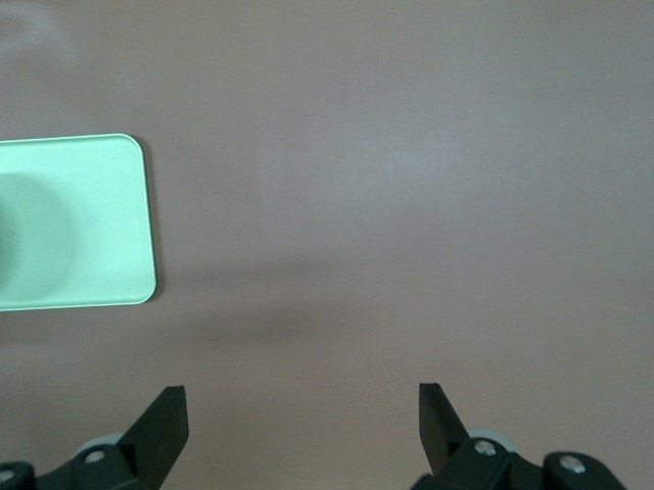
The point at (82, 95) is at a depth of 599 mm.
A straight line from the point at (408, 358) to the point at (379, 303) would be 101 mm long.
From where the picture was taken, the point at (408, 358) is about 630 mm away.
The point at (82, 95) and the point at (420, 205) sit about 544 mm from each other.
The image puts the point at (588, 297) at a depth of 611 mm.
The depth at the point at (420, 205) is 604 mm.
